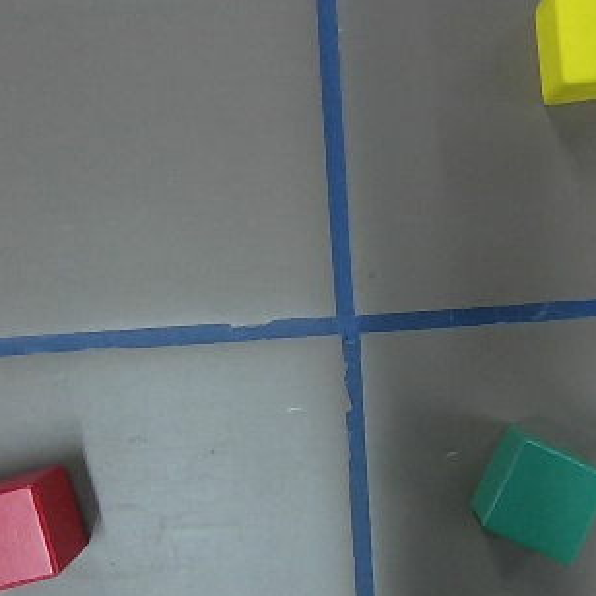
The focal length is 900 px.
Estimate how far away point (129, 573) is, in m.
0.50
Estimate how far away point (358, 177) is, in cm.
47.3
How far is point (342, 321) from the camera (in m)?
0.48
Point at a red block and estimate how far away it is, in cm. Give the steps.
Location: (16, 530)
Edges: (2, 481), (31, 581)
Size in the image = √((31 − 2)² + (581 − 481)²) = 104 px
Physical size ≈ 5.2 cm
Distance = focal length × physical size / size in the image = 900 × 5.2 / 104 = 45.0 cm
